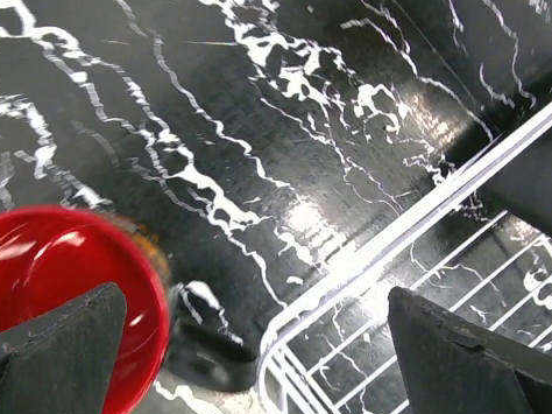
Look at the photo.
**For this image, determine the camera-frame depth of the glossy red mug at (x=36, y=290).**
From the viewpoint of this photo, the glossy red mug at (x=36, y=290) is 28.0 centimetres away.

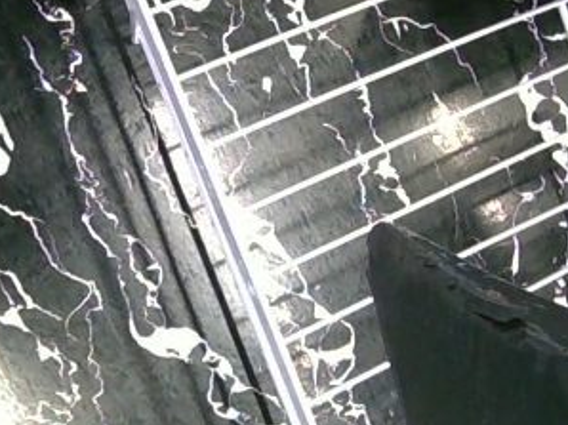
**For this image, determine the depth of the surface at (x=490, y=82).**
From the viewpoint of this photo, the surface at (x=490, y=82) is 37.8 centimetres away.

